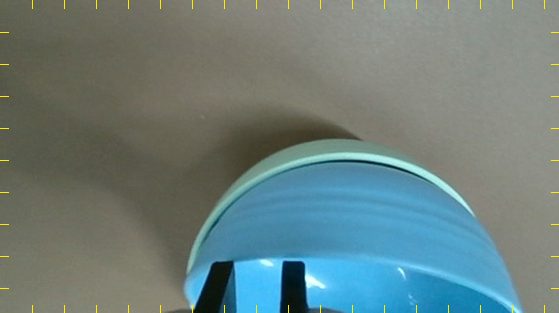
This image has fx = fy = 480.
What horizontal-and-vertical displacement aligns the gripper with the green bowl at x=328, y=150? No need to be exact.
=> 3 centimeters to the right, 4 centimeters up
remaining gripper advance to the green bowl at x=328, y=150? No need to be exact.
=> Approximately 4 centimeters
